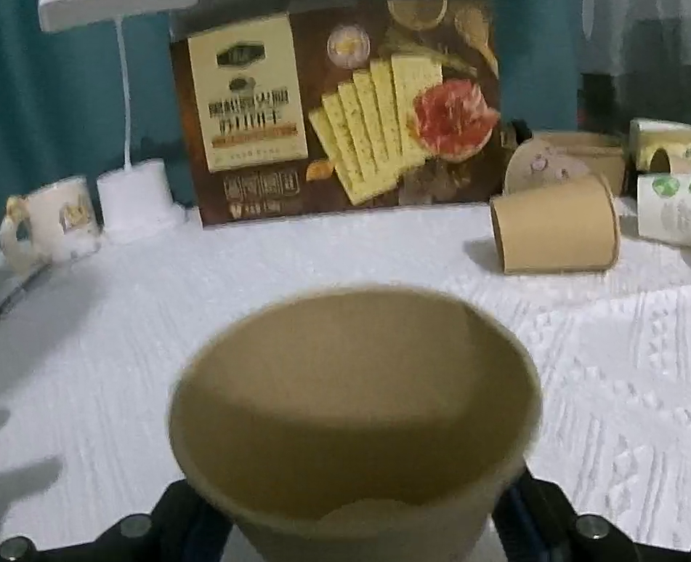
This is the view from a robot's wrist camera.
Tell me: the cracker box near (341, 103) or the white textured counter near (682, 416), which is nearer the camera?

The white textured counter.

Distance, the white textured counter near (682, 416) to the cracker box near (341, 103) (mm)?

380 mm.

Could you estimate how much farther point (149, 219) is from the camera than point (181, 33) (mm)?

114 mm.

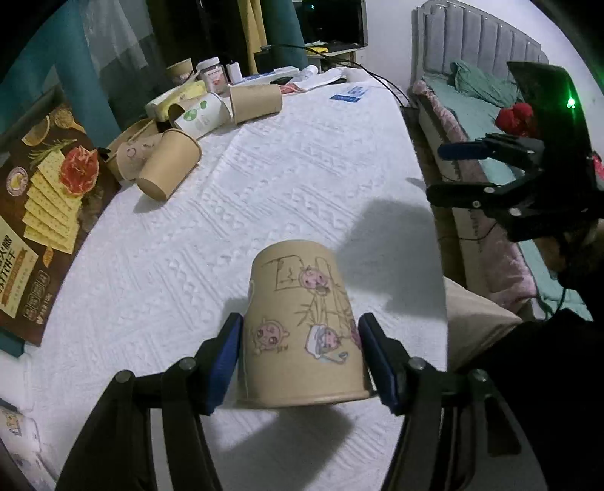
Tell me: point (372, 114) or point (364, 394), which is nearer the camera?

Point (364, 394).

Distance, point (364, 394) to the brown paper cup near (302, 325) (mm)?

37 mm.

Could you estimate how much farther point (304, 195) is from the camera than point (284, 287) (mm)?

124 mm.

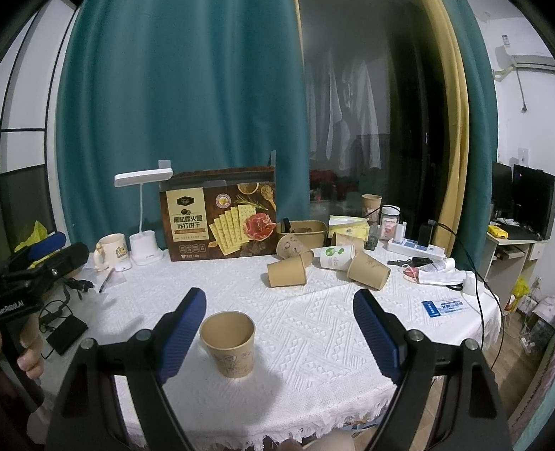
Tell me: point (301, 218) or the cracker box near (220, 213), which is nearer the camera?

The cracker box near (220, 213).

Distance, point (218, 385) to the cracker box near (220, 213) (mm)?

435 mm.

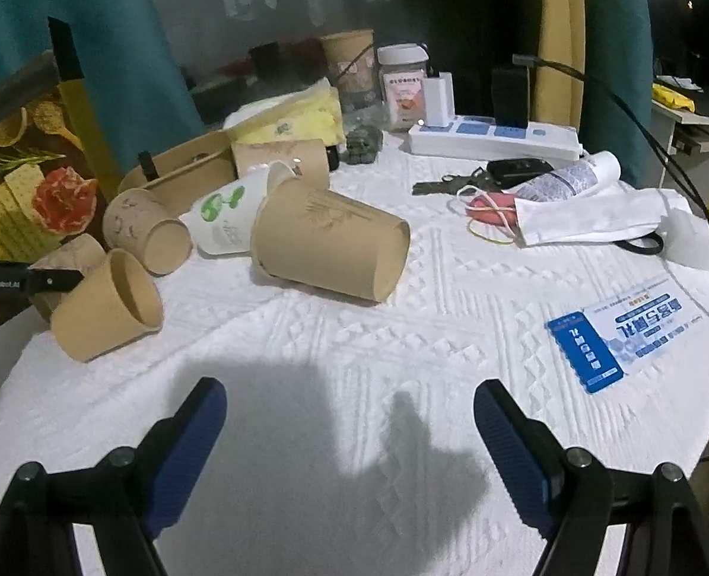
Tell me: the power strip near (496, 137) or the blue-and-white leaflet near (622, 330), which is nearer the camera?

The blue-and-white leaflet.

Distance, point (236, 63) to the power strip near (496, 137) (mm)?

738 mm.

